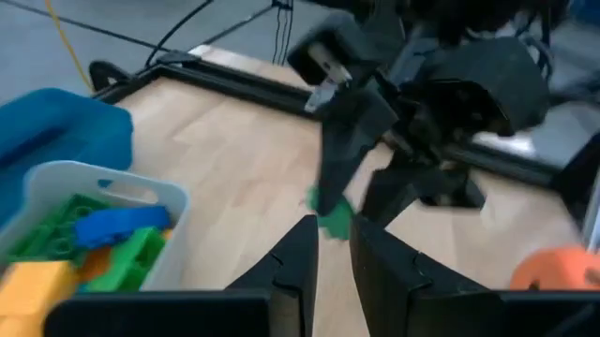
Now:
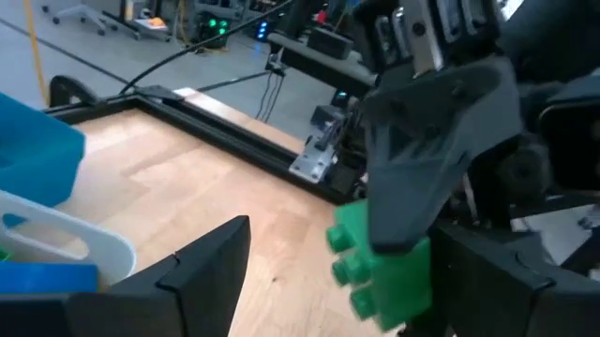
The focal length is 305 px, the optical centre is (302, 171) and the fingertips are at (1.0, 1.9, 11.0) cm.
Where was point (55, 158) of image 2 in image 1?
[113, 134]
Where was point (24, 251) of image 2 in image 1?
[117, 202]
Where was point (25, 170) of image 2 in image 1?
[97, 147]
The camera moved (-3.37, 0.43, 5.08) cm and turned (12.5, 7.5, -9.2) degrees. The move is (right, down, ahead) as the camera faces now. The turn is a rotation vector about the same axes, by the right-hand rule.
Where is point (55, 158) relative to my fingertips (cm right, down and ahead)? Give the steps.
Match in image 1: (113, 134)
Lens distortion: small
Corrected for the turn = (113, 134) rotated by (-12.5, -7.5, 9.2) degrees = (60, 165)
Shift in y = 165 − 158 = 7 px, too small to triangulate
Depth ≈ 25.8 cm
Right of the camera ≈ -21.2 cm
Down from the camera ≈ -1.1 cm
From the fingertips = (right, down, depth) − fingertips = (-21.2, -1.1, 25.8) − (1.0, 1.9, 11.0) = (-22.2, -3.0, 14.8) cm
Between the fingers? no
